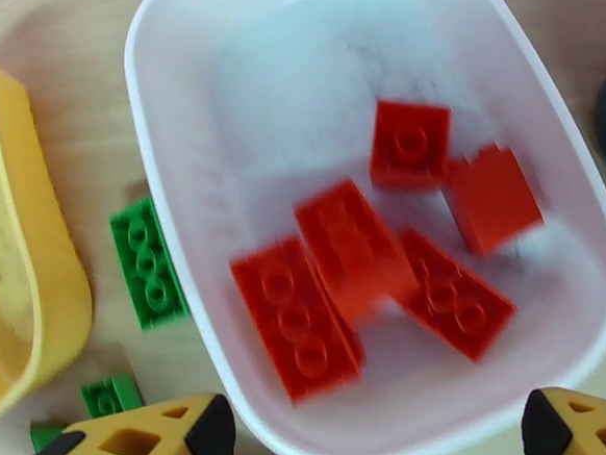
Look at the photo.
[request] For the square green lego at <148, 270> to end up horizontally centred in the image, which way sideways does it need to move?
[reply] Right
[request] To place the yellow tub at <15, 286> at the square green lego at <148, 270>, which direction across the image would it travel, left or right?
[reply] Right
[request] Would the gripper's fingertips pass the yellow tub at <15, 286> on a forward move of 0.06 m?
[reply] No
